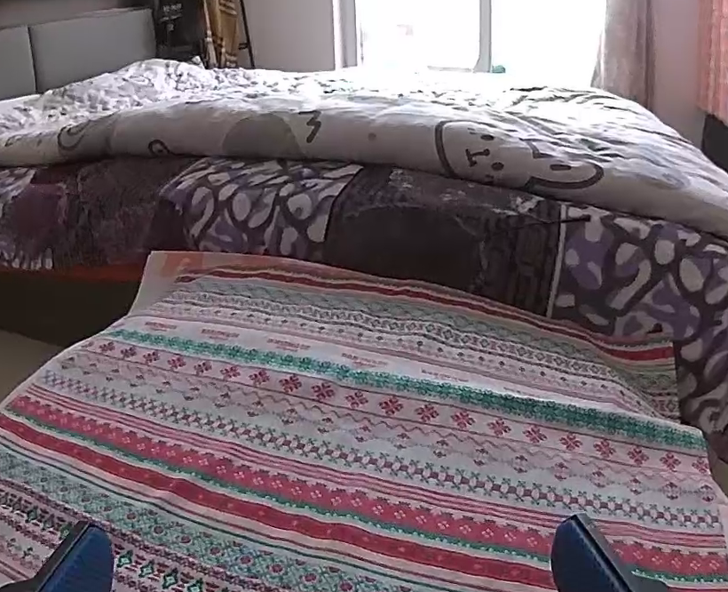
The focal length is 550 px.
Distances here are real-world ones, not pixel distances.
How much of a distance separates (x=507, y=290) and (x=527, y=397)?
18.9 centimetres

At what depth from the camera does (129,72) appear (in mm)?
1763

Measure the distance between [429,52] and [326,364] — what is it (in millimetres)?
2458

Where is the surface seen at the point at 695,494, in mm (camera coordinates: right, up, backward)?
(247, -135, -329)

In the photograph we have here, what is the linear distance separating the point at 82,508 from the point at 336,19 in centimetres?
269.5

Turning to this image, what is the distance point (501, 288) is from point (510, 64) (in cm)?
222.5

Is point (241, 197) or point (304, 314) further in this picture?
point (241, 197)

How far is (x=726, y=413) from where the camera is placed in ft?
1.586

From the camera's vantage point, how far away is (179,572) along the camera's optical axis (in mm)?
286

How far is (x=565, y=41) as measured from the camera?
226.6cm

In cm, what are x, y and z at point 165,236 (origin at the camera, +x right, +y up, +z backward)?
(-27.1, 8.8, -71.8)

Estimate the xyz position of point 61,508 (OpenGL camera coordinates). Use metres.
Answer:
(-0.211, -0.142, -0.318)

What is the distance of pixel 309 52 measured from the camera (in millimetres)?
2648

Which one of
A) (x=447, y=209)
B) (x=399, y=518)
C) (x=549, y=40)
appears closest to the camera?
(x=399, y=518)

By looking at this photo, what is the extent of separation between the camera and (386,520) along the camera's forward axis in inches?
12.82

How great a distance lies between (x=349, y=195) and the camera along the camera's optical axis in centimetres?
65.4

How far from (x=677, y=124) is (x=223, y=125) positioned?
2193mm

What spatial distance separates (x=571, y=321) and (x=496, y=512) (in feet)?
0.967

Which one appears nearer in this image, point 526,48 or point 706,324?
point 706,324

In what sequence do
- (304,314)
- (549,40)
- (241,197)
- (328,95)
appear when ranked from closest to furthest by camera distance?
(304,314) < (241,197) < (328,95) < (549,40)

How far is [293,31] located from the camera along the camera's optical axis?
2.613 m

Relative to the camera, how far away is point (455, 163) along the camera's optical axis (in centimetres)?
66.7

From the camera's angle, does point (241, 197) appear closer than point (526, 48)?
Yes
